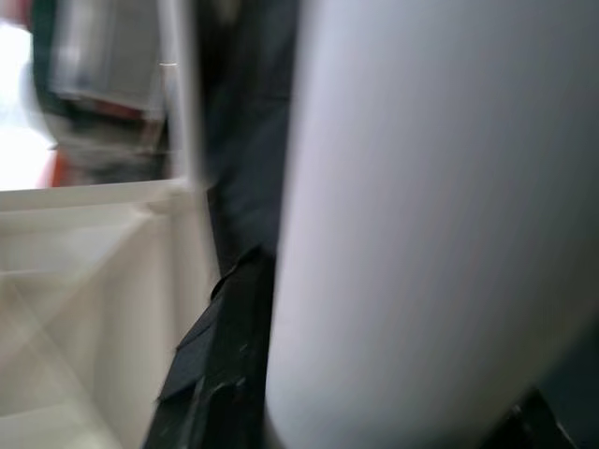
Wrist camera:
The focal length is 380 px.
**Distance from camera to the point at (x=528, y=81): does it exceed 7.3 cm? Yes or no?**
no

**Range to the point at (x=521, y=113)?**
5.0 cm

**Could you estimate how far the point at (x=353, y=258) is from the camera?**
5.7 cm

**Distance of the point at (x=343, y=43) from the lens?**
5.9 cm

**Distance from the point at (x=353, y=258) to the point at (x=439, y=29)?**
3.3 cm

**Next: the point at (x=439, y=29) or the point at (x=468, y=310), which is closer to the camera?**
the point at (x=439, y=29)

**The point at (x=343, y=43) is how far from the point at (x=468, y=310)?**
5.4 cm

